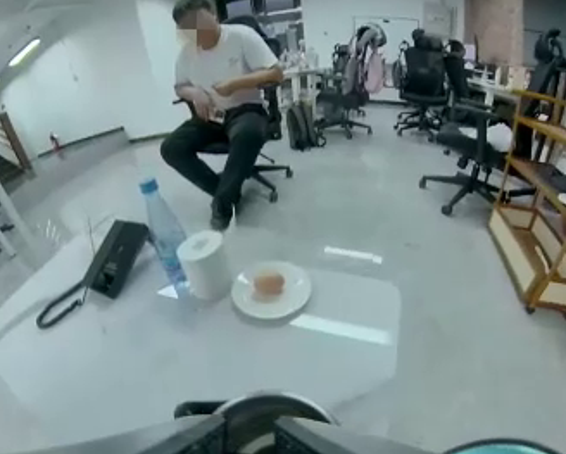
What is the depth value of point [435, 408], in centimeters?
63.4
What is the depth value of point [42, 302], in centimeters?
50.7
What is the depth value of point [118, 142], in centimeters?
444.1
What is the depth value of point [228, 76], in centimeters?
146.6
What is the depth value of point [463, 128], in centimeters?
152.4
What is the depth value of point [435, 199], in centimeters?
174.0
